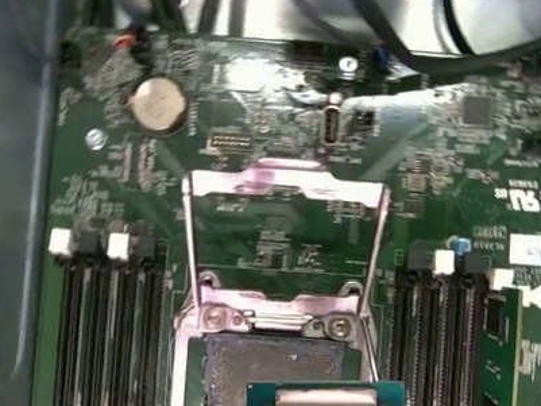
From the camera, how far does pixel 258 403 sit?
0.15 m

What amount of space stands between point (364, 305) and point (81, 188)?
0.12 m

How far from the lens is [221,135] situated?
209mm

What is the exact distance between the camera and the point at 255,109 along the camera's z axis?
0.21m

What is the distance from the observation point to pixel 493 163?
206 millimetres

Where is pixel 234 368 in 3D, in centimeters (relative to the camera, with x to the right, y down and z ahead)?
(-1.3, 6.2, 19.7)

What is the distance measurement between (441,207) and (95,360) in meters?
0.14

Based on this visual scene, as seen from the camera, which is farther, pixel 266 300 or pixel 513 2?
pixel 513 2

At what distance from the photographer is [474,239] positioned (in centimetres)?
20.4

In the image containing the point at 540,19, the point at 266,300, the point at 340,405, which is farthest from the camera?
the point at 540,19

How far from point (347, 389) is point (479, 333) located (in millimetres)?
71

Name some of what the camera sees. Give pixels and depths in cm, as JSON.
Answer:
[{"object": "socket", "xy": [270, 358], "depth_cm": 19.7}]

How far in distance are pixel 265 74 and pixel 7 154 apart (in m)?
0.10

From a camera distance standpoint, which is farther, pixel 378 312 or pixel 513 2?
pixel 513 2

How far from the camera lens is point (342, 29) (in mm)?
225

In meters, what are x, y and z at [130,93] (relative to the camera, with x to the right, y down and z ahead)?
(-0.053, -0.041, 0.206)

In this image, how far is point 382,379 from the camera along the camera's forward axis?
7.76 inches

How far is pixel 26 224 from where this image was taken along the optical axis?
19.8cm
